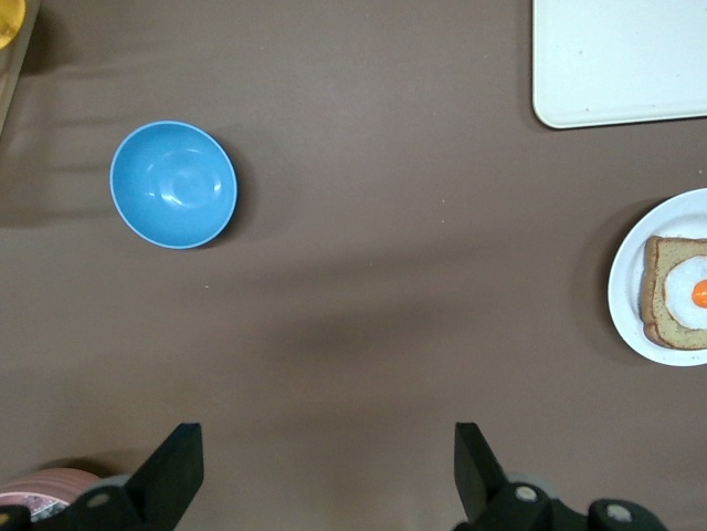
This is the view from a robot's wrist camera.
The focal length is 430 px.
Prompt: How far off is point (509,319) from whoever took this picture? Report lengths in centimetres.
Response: 54.8 centimetres

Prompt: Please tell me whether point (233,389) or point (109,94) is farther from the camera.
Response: point (233,389)

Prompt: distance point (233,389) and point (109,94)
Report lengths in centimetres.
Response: 38.4 centimetres

